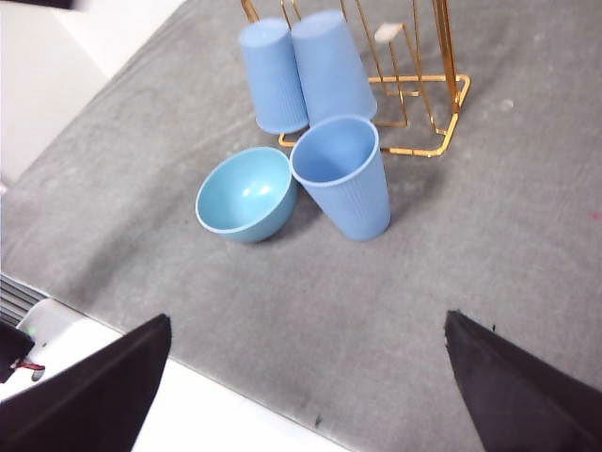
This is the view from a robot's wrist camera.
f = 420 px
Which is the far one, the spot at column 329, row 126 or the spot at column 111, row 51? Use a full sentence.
Of the two, the spot at column 329, row 126 and the spot at column 111, row 51, the farther is the spot at column 111, row 51.
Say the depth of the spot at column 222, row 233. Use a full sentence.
The range from the camera to the spot at column 222, row 233 is 44.1 centimetres.
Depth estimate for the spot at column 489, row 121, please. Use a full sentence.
In camera coordinates, the spot at column 489, row 121 has a depth of 46.4 centimetres.
